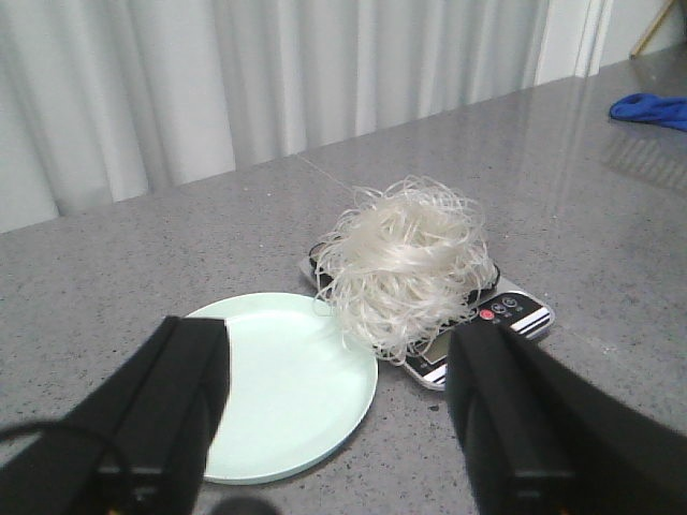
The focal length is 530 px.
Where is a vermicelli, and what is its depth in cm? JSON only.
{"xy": [408, 259], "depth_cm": 40.1}
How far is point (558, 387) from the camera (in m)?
0.082
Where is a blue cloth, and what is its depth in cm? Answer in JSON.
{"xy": [649, 107], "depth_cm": 88.0}
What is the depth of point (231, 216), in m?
0.641
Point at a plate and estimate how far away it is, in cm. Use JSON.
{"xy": [280, 398], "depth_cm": 39.4}
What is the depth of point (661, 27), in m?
1.256
